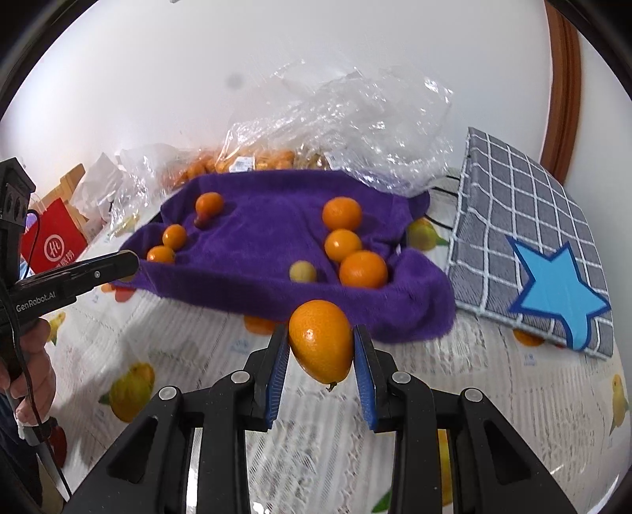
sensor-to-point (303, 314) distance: 11.3 cm
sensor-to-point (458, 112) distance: 35.1 cm
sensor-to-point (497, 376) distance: 14.0 cm
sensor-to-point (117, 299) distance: 22.4 cm
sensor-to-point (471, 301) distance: 17.3 cm
